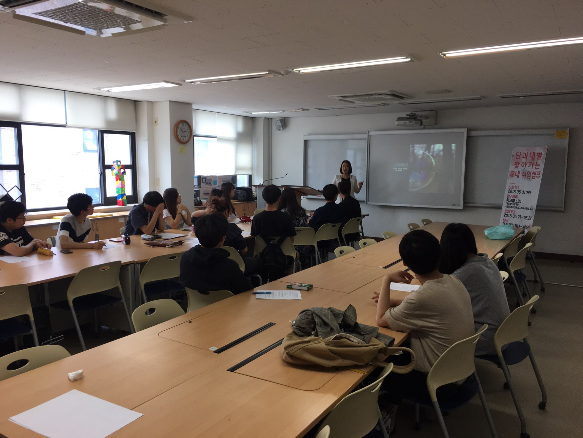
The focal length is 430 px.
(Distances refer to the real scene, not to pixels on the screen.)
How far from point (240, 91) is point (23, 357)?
501cm

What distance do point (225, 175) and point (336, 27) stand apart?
612cm

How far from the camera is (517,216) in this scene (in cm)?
725

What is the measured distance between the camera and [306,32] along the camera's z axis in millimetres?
3318

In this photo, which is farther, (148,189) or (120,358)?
(148,189)

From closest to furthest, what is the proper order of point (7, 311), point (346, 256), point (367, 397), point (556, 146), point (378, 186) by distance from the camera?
point (367, 397) → point (7, 311) → point (346, 256) → point (556, 146) → point (378, 186)

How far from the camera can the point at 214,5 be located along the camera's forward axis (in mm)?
2801

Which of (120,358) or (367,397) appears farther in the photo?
(120,358)

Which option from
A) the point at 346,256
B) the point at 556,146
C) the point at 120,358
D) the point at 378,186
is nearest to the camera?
the point at 120,358

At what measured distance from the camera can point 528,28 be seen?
315 cm

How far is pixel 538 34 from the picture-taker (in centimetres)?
330

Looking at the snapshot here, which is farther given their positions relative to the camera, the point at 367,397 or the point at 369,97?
the point at 369,97

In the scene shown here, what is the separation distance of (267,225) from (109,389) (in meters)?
2.90

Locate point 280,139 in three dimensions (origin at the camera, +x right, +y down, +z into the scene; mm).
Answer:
(-248, -1844, 10047)

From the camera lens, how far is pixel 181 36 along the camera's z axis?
349 cm

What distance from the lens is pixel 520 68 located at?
4547 mm

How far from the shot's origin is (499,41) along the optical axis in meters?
3.50

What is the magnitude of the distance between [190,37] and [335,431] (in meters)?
3.16

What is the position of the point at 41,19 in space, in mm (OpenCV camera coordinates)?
(-1749, -1395, 3021)

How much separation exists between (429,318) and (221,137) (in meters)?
7.67

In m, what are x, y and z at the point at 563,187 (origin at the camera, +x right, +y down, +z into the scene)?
(4.50, -0.51, 7.12)

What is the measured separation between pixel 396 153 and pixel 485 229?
3068 mm

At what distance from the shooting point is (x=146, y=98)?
23.1 feet
